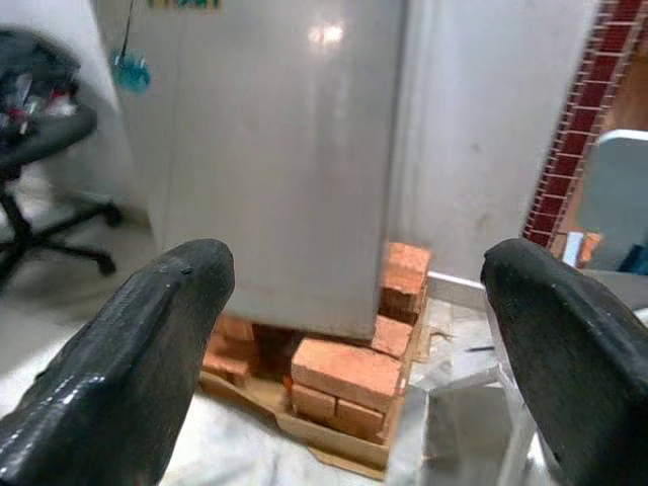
- Depth ordering question: the bricks @ (349, 375) in front of the point at (360, 193) relative to the camera? (Y/N)
- N.
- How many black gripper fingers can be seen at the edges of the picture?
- Two
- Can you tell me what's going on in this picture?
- Two black gripper fingers frame a slightly blurry indoor view of a large grey panel standing over a cardboard tray of reddish-orange bricks, with a wheeled chair off to the left.
- What's the distance from my viewpoint to the point at (317, 350)?
- 80.0 cm.
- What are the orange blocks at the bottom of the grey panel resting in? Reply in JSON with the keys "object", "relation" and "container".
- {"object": "bricks", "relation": "in", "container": "cardboard tray"}
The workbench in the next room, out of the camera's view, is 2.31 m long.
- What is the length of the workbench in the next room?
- The workbench in the next room is 2.31 m long.
